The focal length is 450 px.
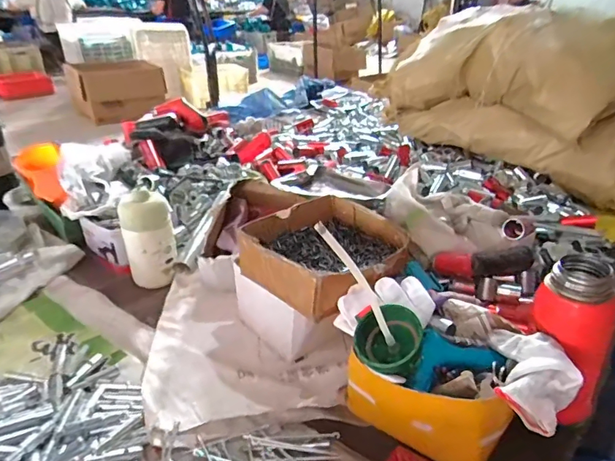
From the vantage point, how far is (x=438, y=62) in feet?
3.63

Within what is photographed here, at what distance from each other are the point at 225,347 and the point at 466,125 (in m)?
0.85

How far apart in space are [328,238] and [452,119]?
93.2 cm

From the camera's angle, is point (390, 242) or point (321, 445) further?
point (390, 242)

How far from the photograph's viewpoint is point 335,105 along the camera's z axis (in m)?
1.67

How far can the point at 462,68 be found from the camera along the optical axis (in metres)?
1.06

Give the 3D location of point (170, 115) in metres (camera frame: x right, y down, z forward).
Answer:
(-0.314, -0.267, 1.089)

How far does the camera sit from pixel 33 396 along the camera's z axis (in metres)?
0.52

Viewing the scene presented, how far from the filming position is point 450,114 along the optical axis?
1132 millimetres

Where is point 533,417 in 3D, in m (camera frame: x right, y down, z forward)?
(0.201, 0.165, 0.372)

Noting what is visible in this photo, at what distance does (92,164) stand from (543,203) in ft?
2.86

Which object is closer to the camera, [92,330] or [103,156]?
[92,330]

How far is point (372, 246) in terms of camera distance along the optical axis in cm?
59.0

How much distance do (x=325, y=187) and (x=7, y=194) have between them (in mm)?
600

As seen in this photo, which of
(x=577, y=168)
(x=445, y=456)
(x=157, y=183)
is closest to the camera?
(x=445, y=456)

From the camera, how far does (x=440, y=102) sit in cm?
112.3

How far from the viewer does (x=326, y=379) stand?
0.52 m

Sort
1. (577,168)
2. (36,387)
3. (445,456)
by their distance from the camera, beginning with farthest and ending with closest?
(577,168), (36,387), (445,456)

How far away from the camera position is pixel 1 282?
68.0 centimetres

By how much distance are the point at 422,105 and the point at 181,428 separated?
981mm

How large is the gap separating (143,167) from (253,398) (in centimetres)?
53.6

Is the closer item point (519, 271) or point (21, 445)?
point (21, 445)

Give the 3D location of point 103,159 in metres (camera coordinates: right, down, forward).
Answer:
(-0.376, -0.132, 0.887)
